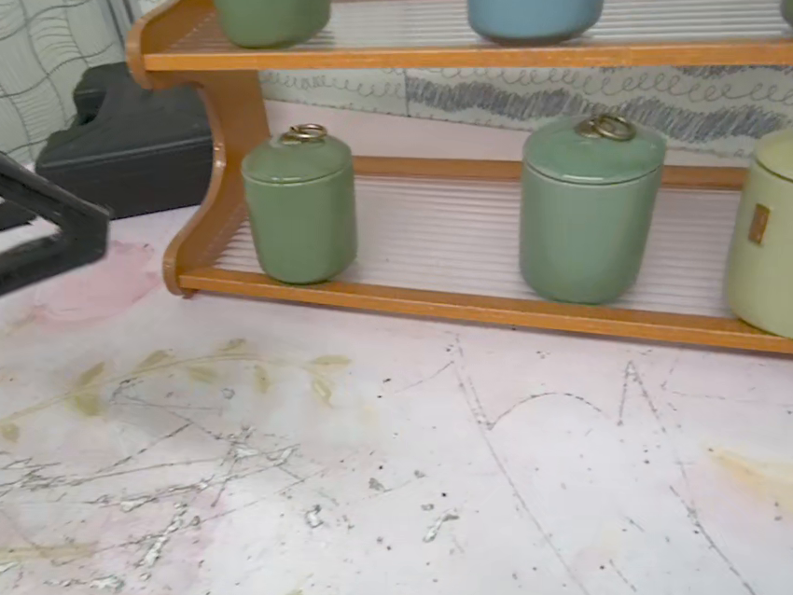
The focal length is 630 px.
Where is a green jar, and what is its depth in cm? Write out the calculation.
Pixel: (590, 178)
Edge pixels: (520, 200), (651, 215)
Apparent span = sqrt((651 - 520)^2 + (215 - 200)^2) = 132 px
Actual span ≈ 7.4 cm
Distance = focal length * actual span / apparent span = 630 * 7.4 / 132 = 35.3 cm
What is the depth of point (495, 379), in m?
0.39
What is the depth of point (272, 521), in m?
0.34
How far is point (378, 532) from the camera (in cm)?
32.5
